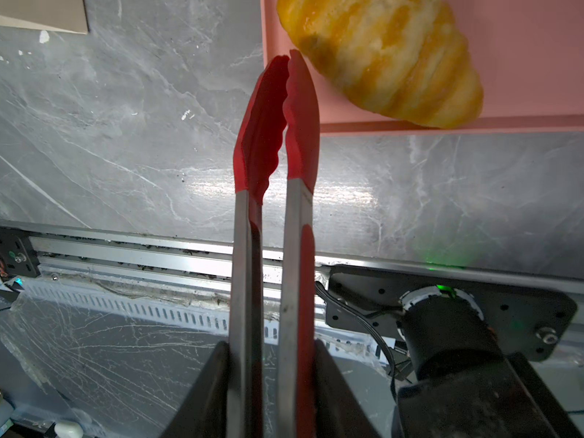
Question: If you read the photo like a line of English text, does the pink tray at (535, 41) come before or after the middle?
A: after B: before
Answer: A: after

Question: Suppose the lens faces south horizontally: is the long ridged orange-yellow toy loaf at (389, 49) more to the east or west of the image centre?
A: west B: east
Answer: A: west

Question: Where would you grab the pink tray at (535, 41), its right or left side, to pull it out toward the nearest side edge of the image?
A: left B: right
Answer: B: right

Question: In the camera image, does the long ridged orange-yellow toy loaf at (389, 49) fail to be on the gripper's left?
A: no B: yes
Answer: B: yes

